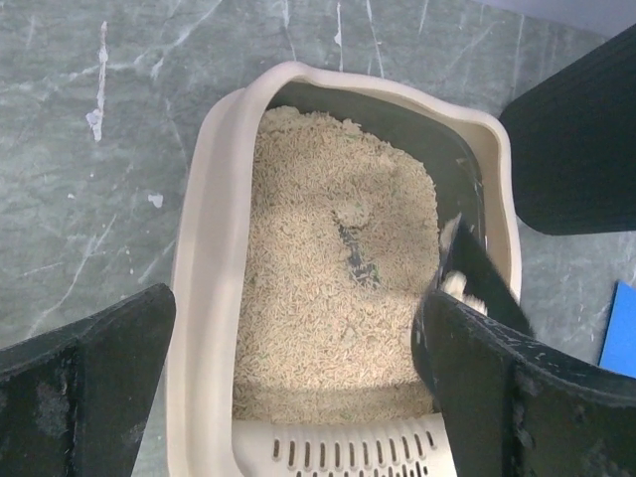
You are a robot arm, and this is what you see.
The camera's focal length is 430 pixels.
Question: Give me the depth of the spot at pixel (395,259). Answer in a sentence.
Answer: It's roughly 16.7 in from the lens.

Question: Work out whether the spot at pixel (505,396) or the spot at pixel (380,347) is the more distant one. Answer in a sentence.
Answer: The spot at pixel (380,347) lies farther out.

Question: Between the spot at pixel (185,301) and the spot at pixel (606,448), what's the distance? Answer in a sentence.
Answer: I'd say 10.6 in.

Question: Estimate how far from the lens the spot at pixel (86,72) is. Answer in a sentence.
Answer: I'd estimate 13.6 in.

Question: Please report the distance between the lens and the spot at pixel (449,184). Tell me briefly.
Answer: 17.2 in or so.

